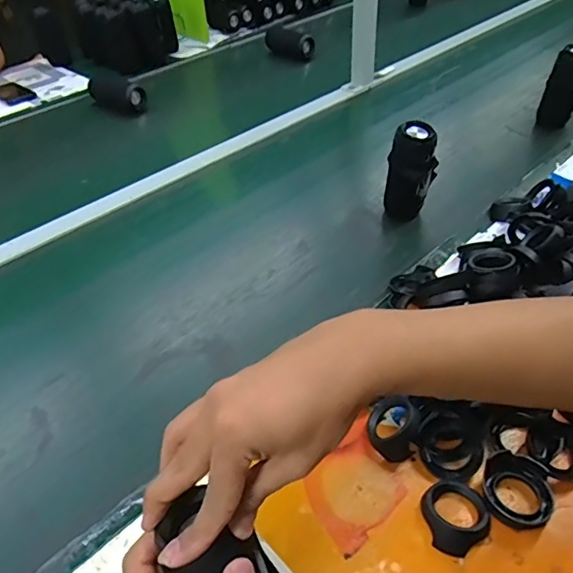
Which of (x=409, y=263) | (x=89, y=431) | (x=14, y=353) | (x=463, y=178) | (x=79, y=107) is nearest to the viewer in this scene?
(x=89, y=431)

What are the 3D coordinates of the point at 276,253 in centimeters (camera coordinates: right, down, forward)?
(-1.6, -5.3, 82.4)

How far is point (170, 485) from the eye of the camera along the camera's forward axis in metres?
0.338

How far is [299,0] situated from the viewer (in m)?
1.796

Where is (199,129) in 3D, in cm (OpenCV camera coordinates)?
(-25.4, -45.8, 149.4)

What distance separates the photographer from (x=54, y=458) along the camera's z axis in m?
0.571

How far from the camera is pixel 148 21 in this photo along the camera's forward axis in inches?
57.40

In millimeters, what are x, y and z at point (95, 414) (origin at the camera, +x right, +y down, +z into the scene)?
(-227, 152, 613)

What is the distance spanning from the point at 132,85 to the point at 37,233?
54.0cm

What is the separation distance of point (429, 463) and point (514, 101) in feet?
3.225

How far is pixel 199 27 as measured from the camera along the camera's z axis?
1.602 metres

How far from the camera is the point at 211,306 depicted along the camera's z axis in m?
0.728

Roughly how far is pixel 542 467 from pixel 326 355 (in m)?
0.319

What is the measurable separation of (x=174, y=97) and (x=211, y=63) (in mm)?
196

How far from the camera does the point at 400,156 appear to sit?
2.586 ft

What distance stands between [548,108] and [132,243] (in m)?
0.892

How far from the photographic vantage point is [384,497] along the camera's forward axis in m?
0.504

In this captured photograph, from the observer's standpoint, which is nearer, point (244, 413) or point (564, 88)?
point (244, 413)

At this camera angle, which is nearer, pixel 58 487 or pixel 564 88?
pixel 58 487

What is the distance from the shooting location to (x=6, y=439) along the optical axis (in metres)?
0.586

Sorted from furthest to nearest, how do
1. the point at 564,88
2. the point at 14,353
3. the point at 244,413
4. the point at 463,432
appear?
1. the point at 564,88
2. the point at 14,353
3. the point at 463,432
4. the point at 244,413

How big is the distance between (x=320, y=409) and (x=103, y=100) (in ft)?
3.989

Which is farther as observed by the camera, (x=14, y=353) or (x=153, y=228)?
(x=153, y=228)
